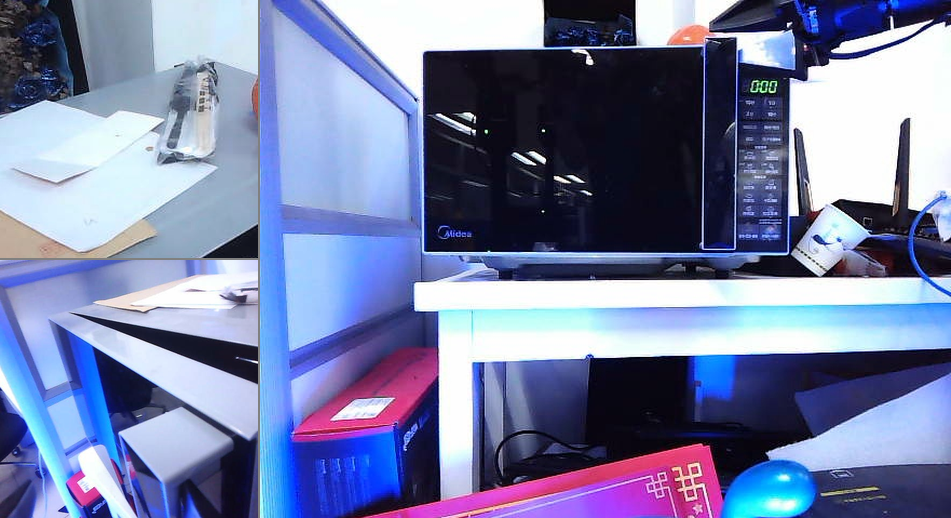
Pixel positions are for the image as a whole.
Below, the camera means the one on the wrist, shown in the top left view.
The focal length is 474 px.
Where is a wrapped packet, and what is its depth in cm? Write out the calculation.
Location: (190, 109)
Edge pixels: (168, 111), (217, 114)
Size in the image = sqrt((217 - 168)^2 + (114 - 111)^2) = 49 px
Actual size: about 4.9 cm
Distance from the camera = focal length * actual size / size in the image = 474 * 4.9 / 49 = 47.4 cm
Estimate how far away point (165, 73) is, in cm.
57.5
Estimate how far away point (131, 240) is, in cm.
29.7
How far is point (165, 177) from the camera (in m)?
0.36
